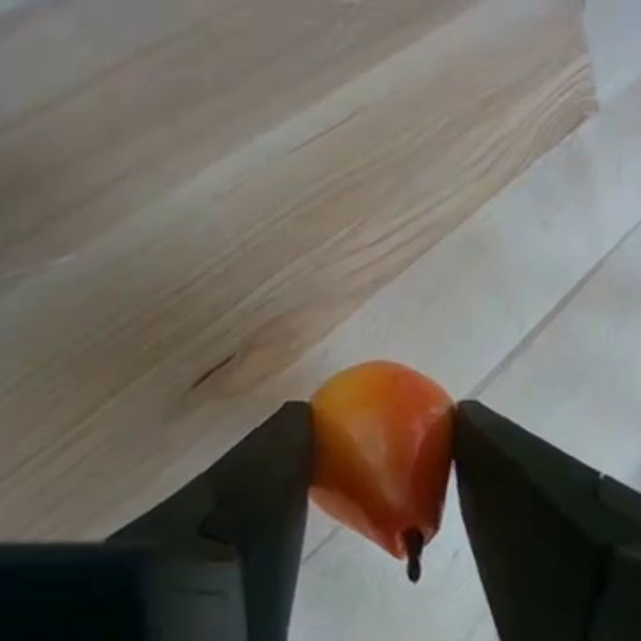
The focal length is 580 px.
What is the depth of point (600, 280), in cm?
18.6
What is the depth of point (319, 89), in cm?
11.5
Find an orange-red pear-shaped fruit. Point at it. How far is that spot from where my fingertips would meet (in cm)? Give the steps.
Where the fingertips would meet: at (390, 427), depth ≈ 11.0 cm
Orange-red pear-shaped fruit: at (380, 453), depth ≈ 9.4 cm
Forward = object depth - fingertip depth = 9.4 - 11.0 = -1.6 cm
Right of the fingertips ≈ -0.3 cm
Down from the fingertips ≈ 0.2 cm
Distance = √(forward² + right² + down²) = √((-1.6)² + (-0.3)² + 0.2²) = 1.6 cm
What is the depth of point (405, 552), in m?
0.093
